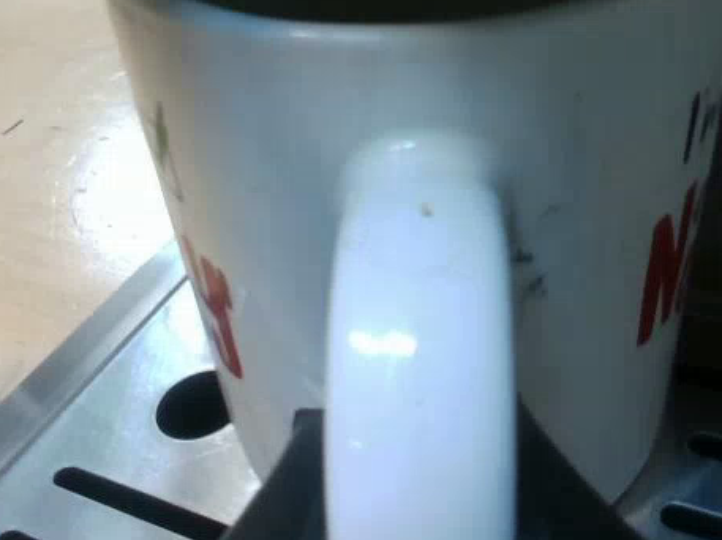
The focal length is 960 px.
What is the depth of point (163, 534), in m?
0.174
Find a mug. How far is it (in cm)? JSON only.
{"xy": [430, 106], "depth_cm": 10.2}
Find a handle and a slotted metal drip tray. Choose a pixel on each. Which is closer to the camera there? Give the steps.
Handle: pixel (419, 333), depth ≈ 8.4 cm
Slotted metal drip tray: pixel (82, 501), depth ≈ 18.3 cm
Compare the depths: 8.4 < 18.3
Closer to the camera: handle
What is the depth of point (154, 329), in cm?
22.0
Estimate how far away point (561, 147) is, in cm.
10.7
